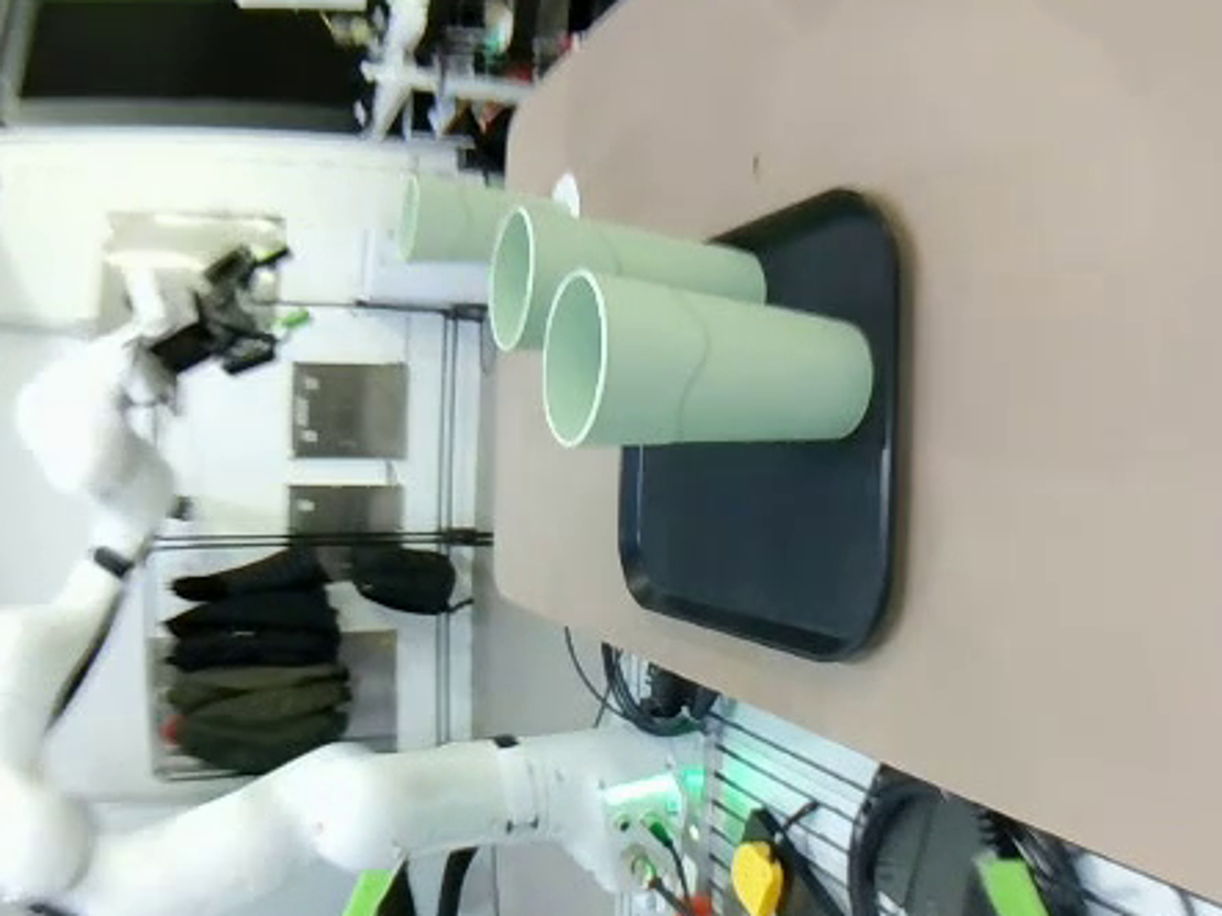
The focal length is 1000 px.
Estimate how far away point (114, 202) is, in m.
3.666
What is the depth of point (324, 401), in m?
4.104
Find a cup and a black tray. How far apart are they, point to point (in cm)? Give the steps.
Cup: pixel (652, 362), depth ≈ 44.9 cm
Black tray: pixel (762, 542), depth ≈ 62.4 cm
Gap across the image ≈ 9.7 cm
Depth gap = 62.4 - 44.9 = 17.5 cm
Straight-line distance = √(gap across the image² + depth gap²) = √(9.7² + 17.5²) = 20.0 cm
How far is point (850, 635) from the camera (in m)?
0.539
